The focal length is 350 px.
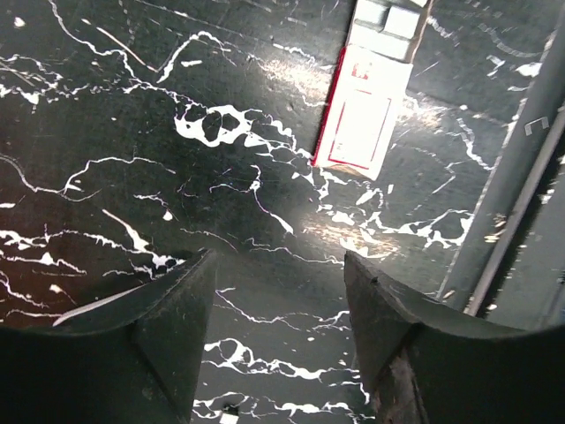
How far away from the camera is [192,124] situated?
0.200 metres

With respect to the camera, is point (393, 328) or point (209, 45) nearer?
point (393, 328)

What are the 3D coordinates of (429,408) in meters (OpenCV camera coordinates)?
(0.029, 0.039, 0.068)

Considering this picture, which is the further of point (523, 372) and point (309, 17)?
point (309, 17)

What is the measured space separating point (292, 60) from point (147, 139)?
0.095 meters

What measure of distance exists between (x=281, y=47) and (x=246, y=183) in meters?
0.080

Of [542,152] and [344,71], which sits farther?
[542,152]

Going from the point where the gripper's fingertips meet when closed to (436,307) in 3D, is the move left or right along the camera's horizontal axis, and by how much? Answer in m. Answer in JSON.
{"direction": "right", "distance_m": 0.041}

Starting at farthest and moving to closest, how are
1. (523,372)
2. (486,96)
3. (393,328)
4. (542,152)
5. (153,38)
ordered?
(542,152), (486,96), (153,38), (393,328), (523,372)

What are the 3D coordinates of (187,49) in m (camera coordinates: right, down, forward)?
(-0.053, -0.091, 0.189)

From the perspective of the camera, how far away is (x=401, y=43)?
189 millimetres

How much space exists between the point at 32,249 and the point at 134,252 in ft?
0.206

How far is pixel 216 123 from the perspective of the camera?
20.1 centimetres

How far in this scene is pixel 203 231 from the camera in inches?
8.66

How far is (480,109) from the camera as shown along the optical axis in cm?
21.2

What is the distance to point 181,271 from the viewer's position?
11.7 cm

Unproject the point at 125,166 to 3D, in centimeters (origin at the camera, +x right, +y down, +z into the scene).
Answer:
(-9.4, -2.9, 20.4)

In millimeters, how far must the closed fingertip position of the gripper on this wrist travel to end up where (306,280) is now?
92

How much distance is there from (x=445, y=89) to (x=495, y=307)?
6.53 inches

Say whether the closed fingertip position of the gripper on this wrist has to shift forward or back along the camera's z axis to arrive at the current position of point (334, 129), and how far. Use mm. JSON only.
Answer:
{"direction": "forward", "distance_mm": 48}

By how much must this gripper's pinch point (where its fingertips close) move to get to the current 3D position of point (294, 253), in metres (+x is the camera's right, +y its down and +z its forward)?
(0.009, 0.006, 0.080)

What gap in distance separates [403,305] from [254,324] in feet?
0.563

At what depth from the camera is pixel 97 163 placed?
7.96 inches

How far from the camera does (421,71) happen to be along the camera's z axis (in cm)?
20.2

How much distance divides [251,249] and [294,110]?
0.300ft

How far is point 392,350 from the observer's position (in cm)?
8.8

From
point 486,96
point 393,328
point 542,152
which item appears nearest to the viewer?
point 393,328
